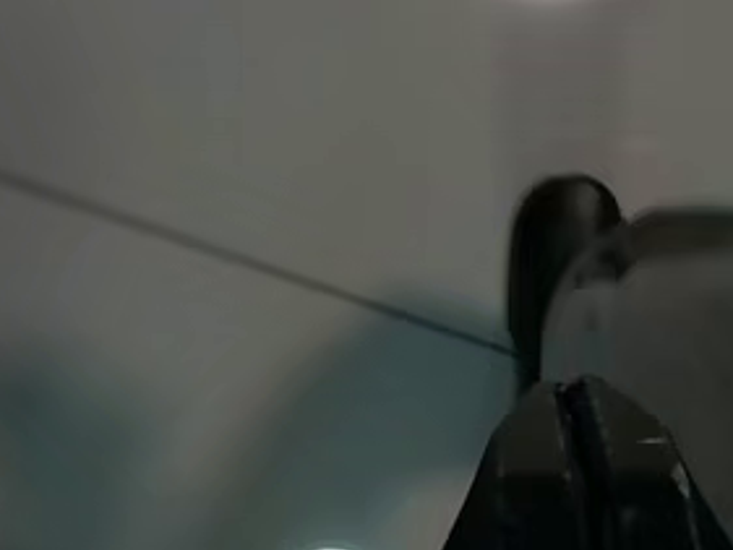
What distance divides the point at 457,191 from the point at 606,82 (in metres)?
0.106

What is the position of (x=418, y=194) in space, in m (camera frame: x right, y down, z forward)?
(0.031, -0.046, 0.614)

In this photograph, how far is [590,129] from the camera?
60.2 cm

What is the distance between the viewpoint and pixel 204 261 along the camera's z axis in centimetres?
62.6

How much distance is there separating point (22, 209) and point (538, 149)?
292 millimetres

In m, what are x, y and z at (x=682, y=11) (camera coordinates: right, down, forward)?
(0.180, -0.150, 0.590)

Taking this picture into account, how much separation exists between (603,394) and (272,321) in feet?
1.758

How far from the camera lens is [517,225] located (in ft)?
1.999

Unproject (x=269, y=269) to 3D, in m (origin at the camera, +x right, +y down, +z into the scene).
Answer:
(-0.054, -0.003, 0.625)

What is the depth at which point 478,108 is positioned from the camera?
605mm

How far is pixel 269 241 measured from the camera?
62.3cm

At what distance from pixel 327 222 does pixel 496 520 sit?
0.538 metres

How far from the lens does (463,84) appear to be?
0.604m

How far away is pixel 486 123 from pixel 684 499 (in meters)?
0.535

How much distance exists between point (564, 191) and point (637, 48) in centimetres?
9.2

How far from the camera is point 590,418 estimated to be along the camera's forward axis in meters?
0.094

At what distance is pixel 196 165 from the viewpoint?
0.619 metres

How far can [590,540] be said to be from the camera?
8.1cm
